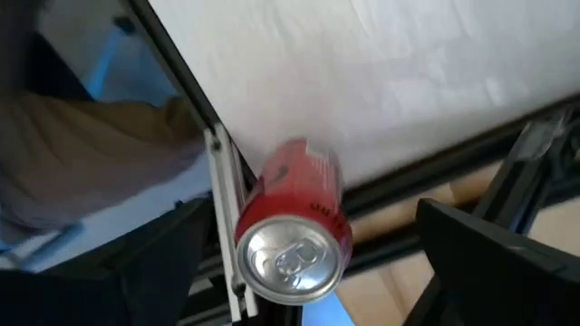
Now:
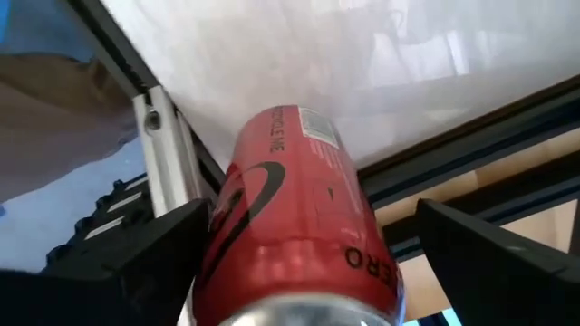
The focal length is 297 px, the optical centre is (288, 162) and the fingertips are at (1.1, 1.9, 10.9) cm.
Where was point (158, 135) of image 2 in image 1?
[219, 155]
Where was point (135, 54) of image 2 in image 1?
[208, 103]
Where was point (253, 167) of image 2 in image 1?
[275, 169]
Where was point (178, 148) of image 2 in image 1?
[231, 165]
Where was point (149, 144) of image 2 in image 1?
[213, 161]
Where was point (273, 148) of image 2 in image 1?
[285, 159]
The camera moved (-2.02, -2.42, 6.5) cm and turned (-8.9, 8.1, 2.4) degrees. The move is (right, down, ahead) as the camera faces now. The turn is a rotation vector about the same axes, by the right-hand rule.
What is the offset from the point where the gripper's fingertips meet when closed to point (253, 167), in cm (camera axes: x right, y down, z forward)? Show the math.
Match in image 1: (275, 169)
Lens distortion: small
Corrected for the turn = (275, 169) rotated by (8.9, -8.1, -2.4) degrees = (231, 124)
Disparity in y = 124 - 167 = -43 px
Pixels from centre = 124 - 162 = -38 px
Depth = (focal length * move down - pixels from centre * move ahead) / disparity = (297 * (-2.42) - (-38) * 6.5) / (-43) = (-718.74 - (-247)) / (-43) = -471.74 / (-43) = 11.0 cm
Right of the camera = (x - centre x) * depth / focal length = (253 - 288) * 11.0 / 297 = -1.3 cm
Down from the camera = (y - centre y) * depth / focal length = (167 - 162) * 11.0 / 297 = 0.2 cm
From the fingertips = (right, down, depth) - fingertips = (-1.3, 0.2, 11.0) - (1.1, 1.9, 10.9) = (-2.4, -1.7, 0.1) cm
Between the fingers? maybe
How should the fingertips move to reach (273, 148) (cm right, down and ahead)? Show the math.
Match in image 1: (285, 159)
Lens distortion: small
Corrected for the turn = (285, 159) rotated by (8.9, -8.1, -2.4) degrees = (241, 113)
Disparity in y = 113 - 148 = -35 px
Pixels from centre = 113 - 162 = -49 px
Depth = (focal length * move down - pixels from centre * move ahead) / disparity = (297 * (-2.42) - (-49) * 6.5) / (-35) = (-718.74 - (-318.5)) / (-35) = -400.24 / (-35) = 11.4 cm
Right of the camera = (x - centre x) * depth / focal length = (273 - 288) * 11.4 / 297 = -0.6 cm
Down from the camera = (y - centre y) * depth / focal length = (148 - 162) * 11.4 / 297 = -0.5 cm
From the fingertips = (right, down, depth) - fingertips = (-0.6, -0.5, 11.4) - (1.1, 1.9, 10.9) = (-1.7, -2.4, 0.5) cm
Between the fingers? no
